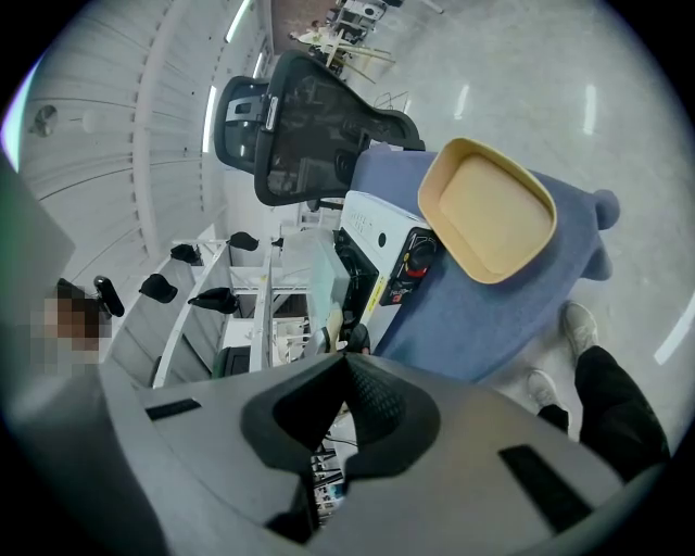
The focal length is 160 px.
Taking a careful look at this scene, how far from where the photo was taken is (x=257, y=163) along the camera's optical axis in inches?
14.50

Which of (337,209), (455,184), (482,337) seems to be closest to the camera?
(482,337)

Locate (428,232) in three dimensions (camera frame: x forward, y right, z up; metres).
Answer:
(0.203, 0.106, 0.057)

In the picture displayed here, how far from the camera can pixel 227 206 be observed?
148.13 inches

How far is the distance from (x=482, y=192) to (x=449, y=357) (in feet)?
0.767

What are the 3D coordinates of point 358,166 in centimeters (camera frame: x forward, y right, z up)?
(49.4, 3.5, 36.7)

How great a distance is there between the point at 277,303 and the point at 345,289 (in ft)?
15.332

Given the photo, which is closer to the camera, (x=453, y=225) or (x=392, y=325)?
(x=453, y=225)

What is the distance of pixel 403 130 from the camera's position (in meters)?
0.561

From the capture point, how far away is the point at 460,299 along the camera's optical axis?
20.2cm

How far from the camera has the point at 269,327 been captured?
3.453ft

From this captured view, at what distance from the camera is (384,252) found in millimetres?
240

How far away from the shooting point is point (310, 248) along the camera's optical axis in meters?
1.294

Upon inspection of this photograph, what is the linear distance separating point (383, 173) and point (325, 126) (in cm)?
30.0

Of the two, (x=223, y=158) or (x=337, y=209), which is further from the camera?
(x=337, y=209)

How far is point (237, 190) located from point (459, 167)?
519.1 centimetres

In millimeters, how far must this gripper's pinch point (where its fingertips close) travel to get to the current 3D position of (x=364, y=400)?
35

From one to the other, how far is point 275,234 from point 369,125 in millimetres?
4690

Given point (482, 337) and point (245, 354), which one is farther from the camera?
point (245, 354)

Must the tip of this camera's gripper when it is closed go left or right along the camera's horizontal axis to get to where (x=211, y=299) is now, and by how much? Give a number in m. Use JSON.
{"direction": "left", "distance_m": 0.701}

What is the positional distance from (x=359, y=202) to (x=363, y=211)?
28 mm

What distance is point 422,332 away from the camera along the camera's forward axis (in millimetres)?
264

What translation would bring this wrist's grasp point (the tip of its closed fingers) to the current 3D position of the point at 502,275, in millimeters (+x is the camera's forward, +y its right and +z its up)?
(29, 168, 54)

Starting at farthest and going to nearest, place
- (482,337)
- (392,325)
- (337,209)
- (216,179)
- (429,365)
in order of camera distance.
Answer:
(216,179)
(337,209)
(392,325)
(429,365)
(482,337)

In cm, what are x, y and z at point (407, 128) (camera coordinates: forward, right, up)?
(54.8, 25.6, 63.6)

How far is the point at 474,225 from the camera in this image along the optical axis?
177 mm

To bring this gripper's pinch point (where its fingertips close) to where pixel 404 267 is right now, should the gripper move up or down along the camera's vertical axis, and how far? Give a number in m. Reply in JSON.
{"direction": "up", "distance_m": 0.064}
